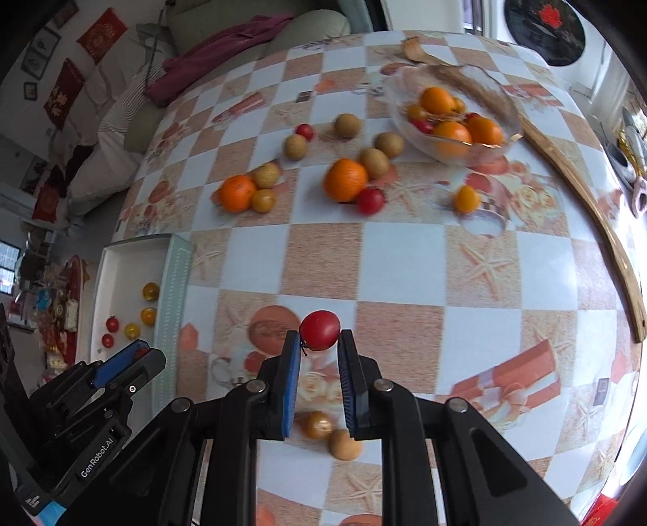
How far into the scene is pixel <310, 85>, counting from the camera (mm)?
267
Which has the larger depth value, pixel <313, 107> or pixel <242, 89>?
pixel <242, 89>
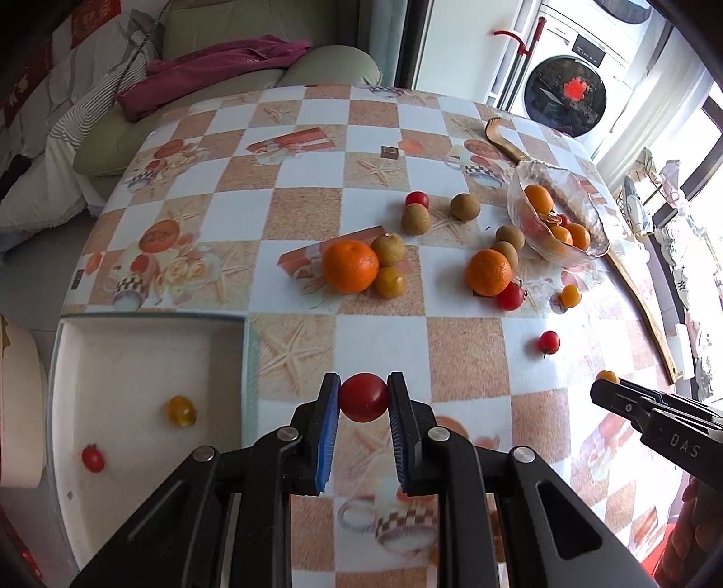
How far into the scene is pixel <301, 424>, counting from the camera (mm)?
87
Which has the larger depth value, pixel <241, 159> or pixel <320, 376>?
pixel <241, 159>
